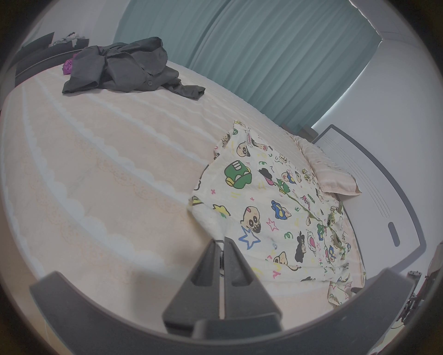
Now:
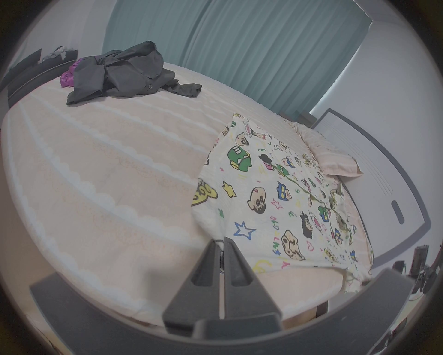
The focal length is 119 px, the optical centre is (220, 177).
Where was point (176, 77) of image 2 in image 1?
[179, 77]
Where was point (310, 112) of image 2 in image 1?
[313, 127]
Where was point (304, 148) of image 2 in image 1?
[304, 163]
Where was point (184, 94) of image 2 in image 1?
[185, 95]
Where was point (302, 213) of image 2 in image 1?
[299, 234]
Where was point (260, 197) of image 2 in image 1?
[253, 218]
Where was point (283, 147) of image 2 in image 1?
[283, 160]
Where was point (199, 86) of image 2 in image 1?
[202, 88]
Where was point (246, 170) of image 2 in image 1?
[242, 187]
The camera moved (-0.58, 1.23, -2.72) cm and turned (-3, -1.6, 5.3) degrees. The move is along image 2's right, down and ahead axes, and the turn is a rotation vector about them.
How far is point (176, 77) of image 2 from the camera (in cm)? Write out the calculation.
Match in image 1: (179, 77)
Lens distortion: too large to triangulate
Depth by eye ≈ 48.8 cm
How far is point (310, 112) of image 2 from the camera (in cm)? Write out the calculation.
Match in image 1: (313, 127)
Lens distortion: too large to triangulate
Depth by eye ≈ 124.5 cm
